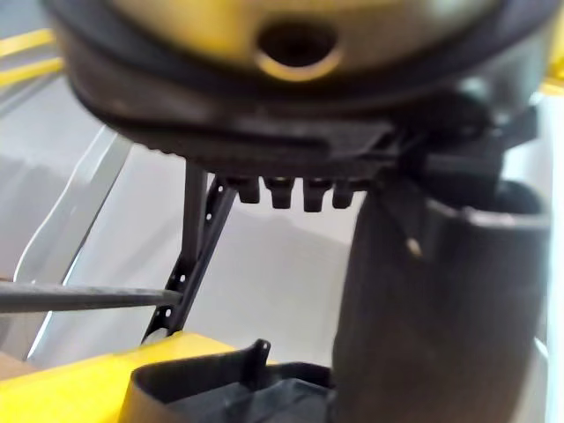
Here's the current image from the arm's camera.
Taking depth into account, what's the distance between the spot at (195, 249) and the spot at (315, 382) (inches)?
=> 14.6 inches
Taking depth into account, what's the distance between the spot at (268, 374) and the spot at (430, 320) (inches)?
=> 8.4 inches
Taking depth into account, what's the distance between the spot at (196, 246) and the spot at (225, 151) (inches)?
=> 20.5 inches
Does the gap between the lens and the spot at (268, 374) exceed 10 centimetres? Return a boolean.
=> true
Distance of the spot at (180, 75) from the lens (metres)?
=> 0.038 metres
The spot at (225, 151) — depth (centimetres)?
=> 4.7 centimetres
